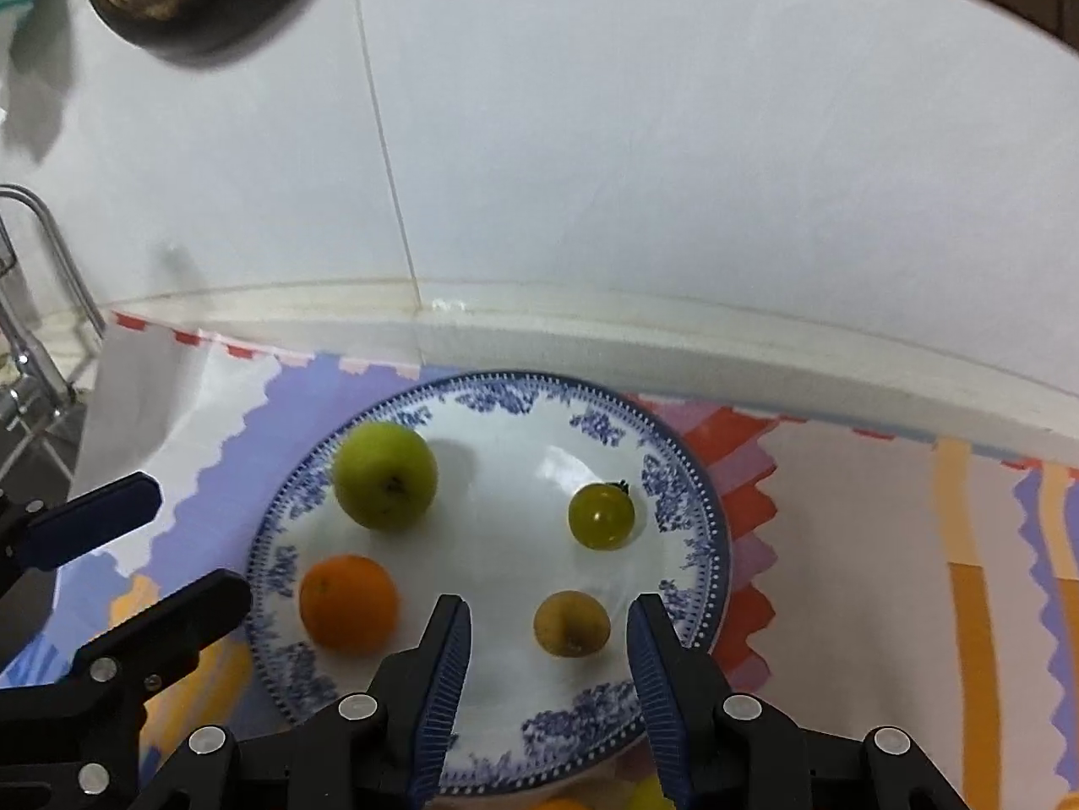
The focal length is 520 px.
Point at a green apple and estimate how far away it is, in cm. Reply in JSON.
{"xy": [382, 476], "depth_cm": 21.5}
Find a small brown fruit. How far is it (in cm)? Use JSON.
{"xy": [572, 624], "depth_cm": 17.3}
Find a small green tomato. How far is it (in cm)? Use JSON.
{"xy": [602, 514], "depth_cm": 21.2}
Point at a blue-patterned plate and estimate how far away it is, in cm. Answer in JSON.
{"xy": [509, 480], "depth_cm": 25.4}
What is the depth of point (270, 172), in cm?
24.6
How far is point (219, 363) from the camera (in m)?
0.331
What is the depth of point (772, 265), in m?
0.219
